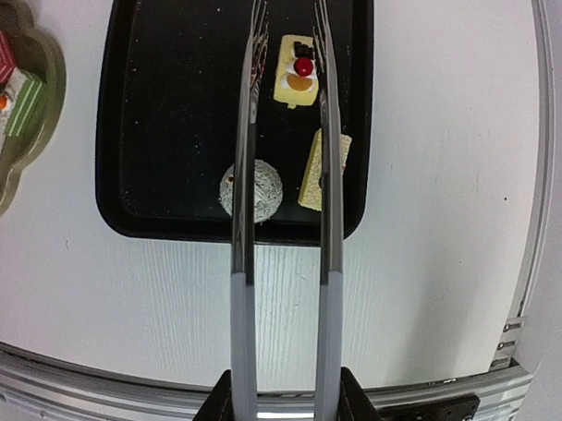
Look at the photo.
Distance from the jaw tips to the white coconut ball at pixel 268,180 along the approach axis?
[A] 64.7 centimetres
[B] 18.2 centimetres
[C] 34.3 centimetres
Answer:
[B] 18.2 centimetres
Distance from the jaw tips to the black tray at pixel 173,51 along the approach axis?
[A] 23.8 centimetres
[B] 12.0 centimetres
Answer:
[A] 23.8 centimetres
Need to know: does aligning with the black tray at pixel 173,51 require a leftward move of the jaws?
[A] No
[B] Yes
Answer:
[B] Yes
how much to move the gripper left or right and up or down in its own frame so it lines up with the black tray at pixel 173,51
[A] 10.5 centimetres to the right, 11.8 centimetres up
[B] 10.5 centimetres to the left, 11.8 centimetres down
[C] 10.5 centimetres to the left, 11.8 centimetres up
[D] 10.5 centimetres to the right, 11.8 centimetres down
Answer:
[C] 10.5 centimetres to the left, 11.8 centimetres up
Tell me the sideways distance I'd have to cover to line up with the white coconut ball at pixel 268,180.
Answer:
1.4 centimetres to the left.
